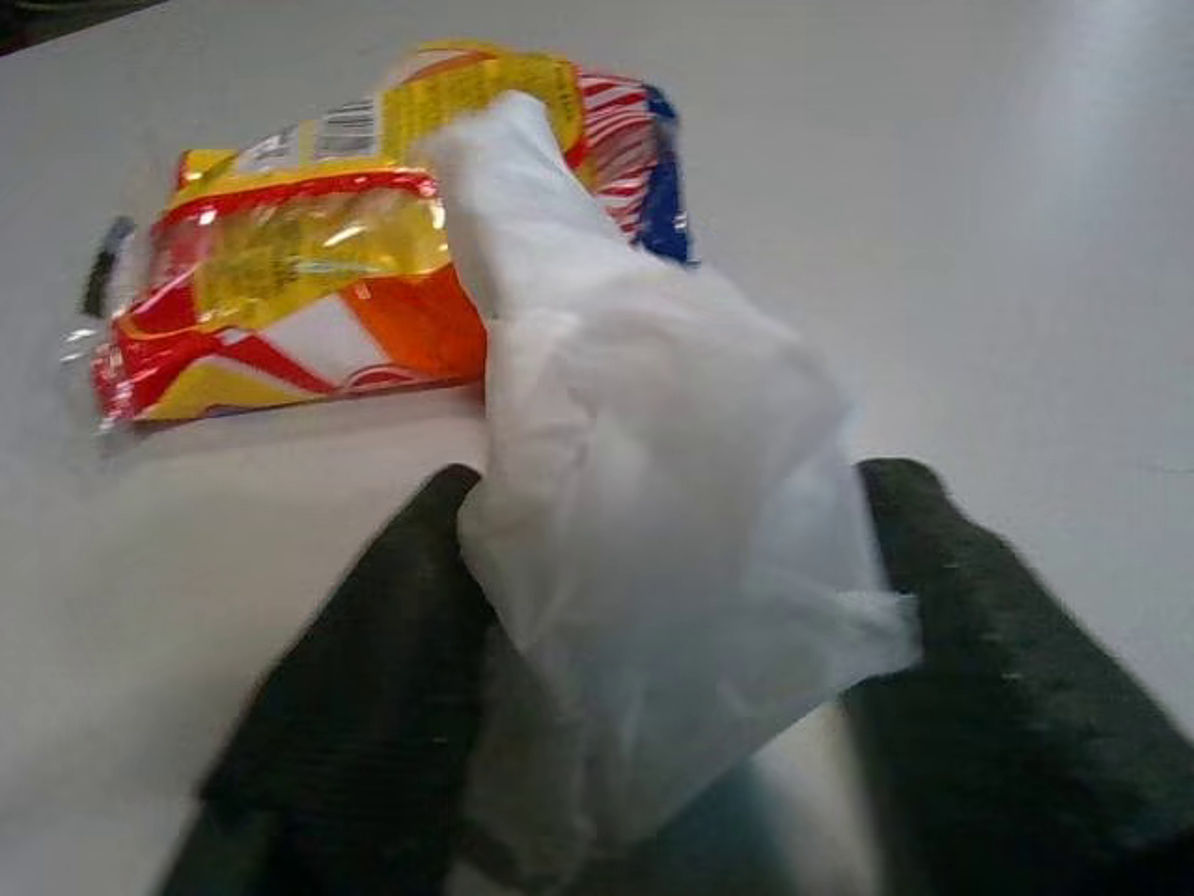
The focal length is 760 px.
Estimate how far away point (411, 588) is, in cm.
6.8
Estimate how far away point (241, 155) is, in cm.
16.3
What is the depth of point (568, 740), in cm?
7.1
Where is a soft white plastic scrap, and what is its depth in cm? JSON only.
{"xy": [646, 559], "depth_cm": 6.7}
